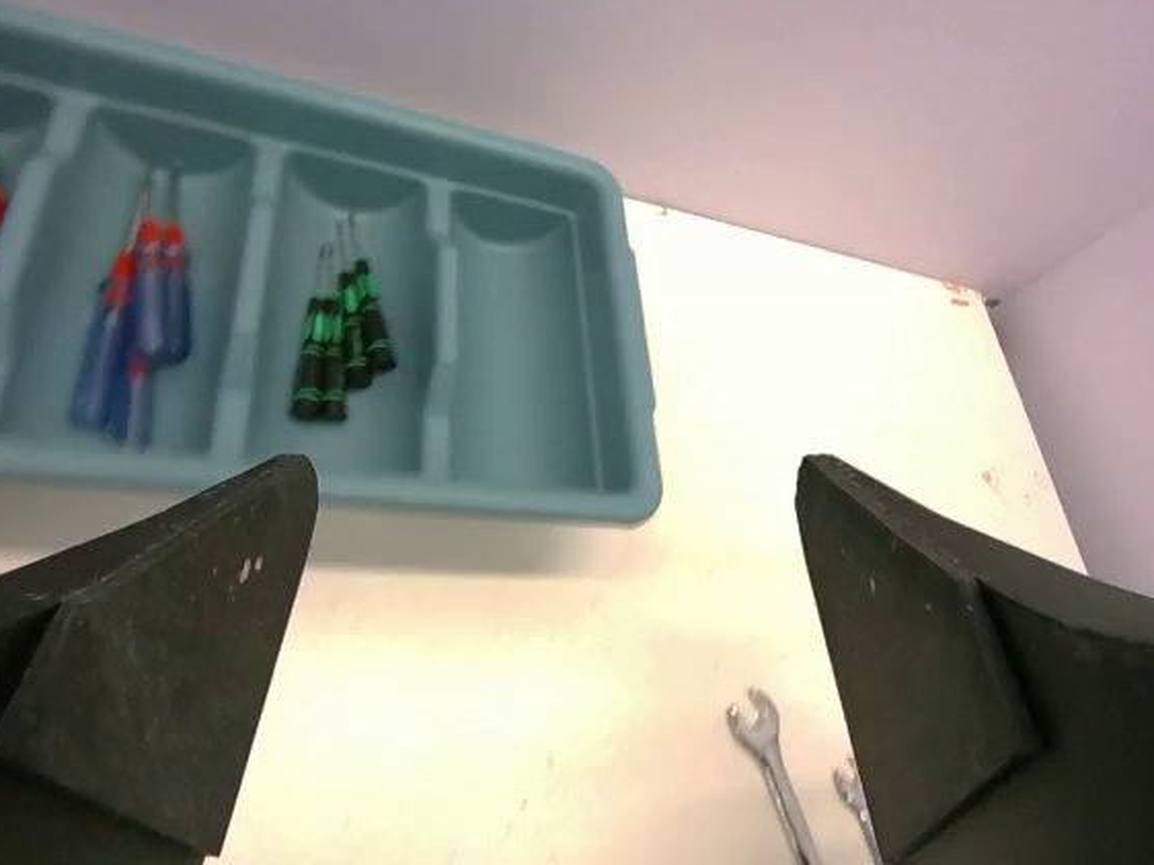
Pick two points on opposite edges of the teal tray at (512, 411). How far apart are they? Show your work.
Physical span ≈ 37.8 cm
Edges: (1, 232), (638, 283)
Span in pixels = √((638 - 1)² + (283 - 232)²) = 639 px
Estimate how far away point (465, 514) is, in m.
0.44
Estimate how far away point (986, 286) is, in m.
0.94
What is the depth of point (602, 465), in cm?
53.2
